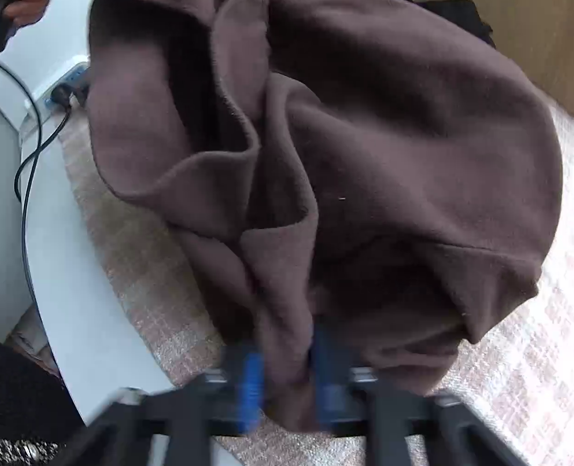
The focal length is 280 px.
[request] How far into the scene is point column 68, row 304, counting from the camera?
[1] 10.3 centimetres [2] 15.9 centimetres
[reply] [2]
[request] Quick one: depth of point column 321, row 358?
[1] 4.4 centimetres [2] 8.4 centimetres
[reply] [2]
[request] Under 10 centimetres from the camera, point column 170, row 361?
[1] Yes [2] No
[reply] [2]
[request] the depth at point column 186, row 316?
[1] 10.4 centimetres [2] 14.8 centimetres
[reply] [2]
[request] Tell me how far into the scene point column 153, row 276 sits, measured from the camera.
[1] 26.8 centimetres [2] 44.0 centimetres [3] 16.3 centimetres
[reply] [3]
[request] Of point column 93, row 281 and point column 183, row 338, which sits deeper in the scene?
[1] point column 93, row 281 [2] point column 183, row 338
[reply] [1]
